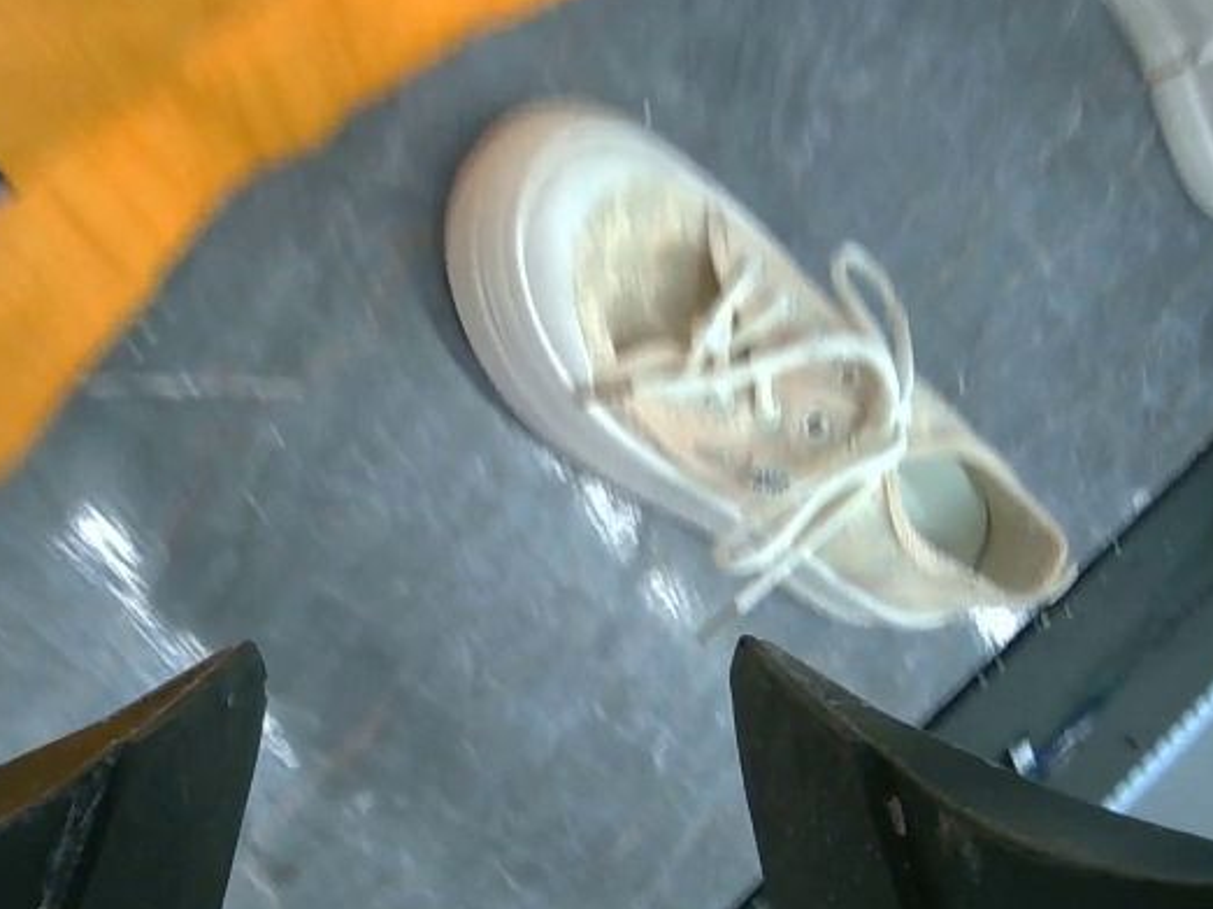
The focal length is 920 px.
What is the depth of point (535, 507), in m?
0.343
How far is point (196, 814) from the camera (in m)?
0.116
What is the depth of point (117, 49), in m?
0.227
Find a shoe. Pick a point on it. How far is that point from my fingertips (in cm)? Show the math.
Where the fingertips would meet: at (496, 662), depth ≈ 14.9 cm
Shoe: at (635, 310), depth ≈ 30.6 cm
Forward = object depth - fingertip depth = 30.6 - 14.9 = 15.7 cm
Right of the fingertips ≈ 4.5 cm
Down from the fingertips ≈ -9.8 cm
Total distance = sqrt(forward^2 + right^2 + down^2) = sqrt(15.7^2 + 4.5^2 + (-9.8)^2) = 19.0 cm
